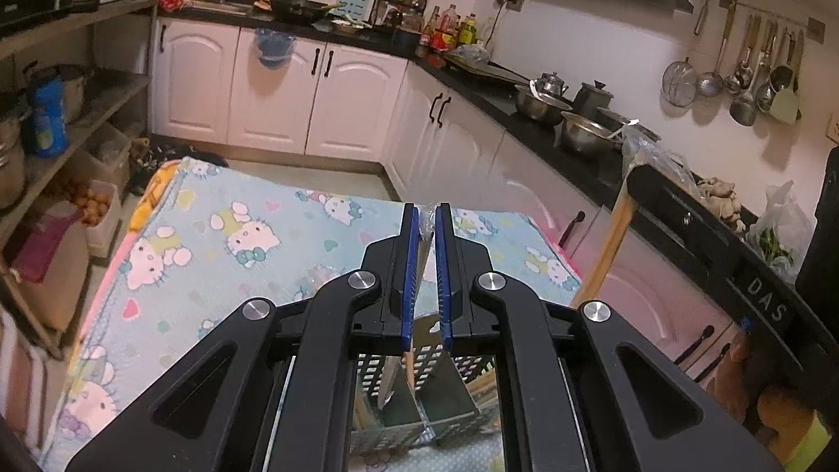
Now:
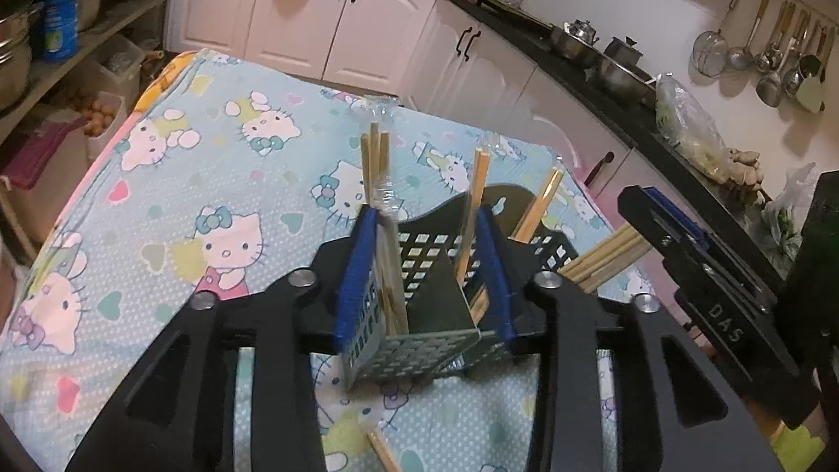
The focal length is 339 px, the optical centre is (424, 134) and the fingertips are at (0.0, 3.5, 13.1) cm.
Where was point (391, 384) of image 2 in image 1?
[373, 456]
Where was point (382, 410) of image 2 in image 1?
out of view
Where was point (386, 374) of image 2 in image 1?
[368, 448]
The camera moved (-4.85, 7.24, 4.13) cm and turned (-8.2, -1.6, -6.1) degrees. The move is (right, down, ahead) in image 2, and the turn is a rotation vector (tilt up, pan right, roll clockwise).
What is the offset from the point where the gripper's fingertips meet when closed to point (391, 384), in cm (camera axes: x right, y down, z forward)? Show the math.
In image 1: (373, 456)
Lens distortion: too large to triangulate
Depth: about 21.2 cm
Right of the camera: about -2.6 cm
Down from the camera: about 19.6 cm
Offset = (right, down, depth) - fingertips = (-2.6, 19.6, 21.2) - (0.0, 3.5, 13.1) = (-2.6, 16.1, 8.1) cm
Between the fingers? no
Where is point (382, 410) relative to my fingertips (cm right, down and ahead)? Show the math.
In image 1: out of view, so can't triangulate
Depth: about 19.0 cm
Right of the camera: about -3.1 cm
Down from the camera: about 20.8 cm
Offset = (right, down, depth) - fingertips = (-3.1, 20.8, 19.0) - (0.0, 3.5, 13.1) = (-3.1, 17.3, 5.9) cm
Between the fingers? no
